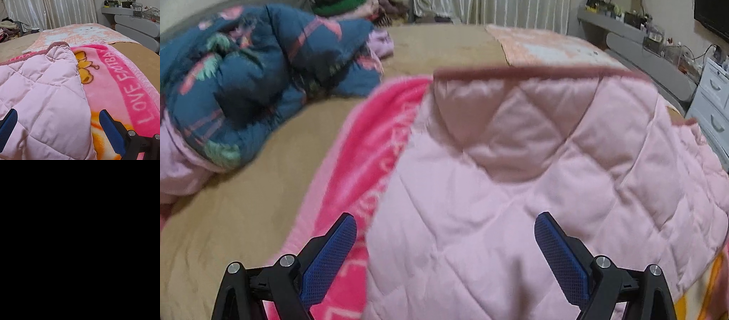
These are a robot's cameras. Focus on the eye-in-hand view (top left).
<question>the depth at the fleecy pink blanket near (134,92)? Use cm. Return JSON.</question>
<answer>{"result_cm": 26.7}</answer>
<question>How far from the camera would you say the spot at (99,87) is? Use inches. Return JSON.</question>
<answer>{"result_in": 11.9}</answer>
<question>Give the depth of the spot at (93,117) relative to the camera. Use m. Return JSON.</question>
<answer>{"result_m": 0.224}</answer>
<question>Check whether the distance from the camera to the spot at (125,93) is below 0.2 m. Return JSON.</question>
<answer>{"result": false}</answer>
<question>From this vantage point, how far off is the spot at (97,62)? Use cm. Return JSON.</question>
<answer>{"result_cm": 40.6}</answer>
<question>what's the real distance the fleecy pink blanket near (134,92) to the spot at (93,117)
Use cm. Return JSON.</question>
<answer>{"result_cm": 13.6}</answer>
